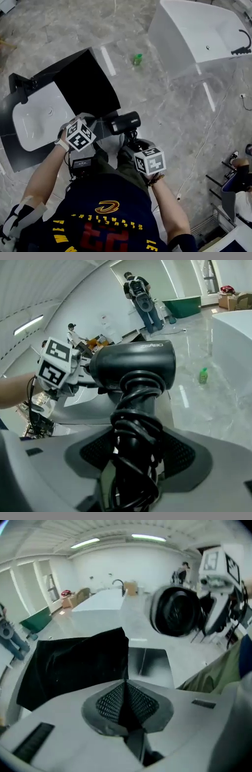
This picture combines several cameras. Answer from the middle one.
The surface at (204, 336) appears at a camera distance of 45.6 in.
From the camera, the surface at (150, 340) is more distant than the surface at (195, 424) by 58.2 in.
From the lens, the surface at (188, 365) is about 41.2 in away.
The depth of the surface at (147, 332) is 99.0 in.
